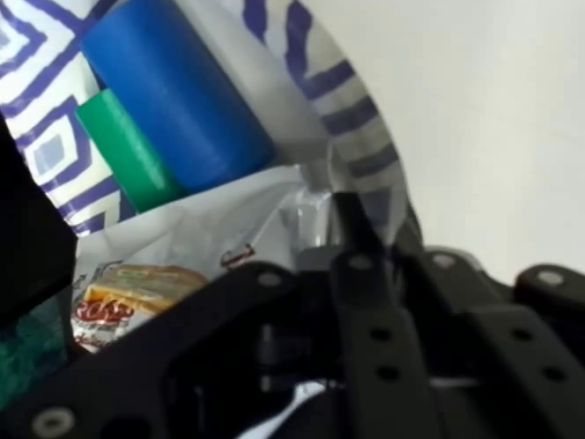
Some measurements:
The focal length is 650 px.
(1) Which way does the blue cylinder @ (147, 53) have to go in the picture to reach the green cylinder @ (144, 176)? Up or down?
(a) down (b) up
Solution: (a)
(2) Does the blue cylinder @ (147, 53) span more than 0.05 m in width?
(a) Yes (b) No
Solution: (b)
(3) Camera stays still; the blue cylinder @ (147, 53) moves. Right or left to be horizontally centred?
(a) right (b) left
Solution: (a)
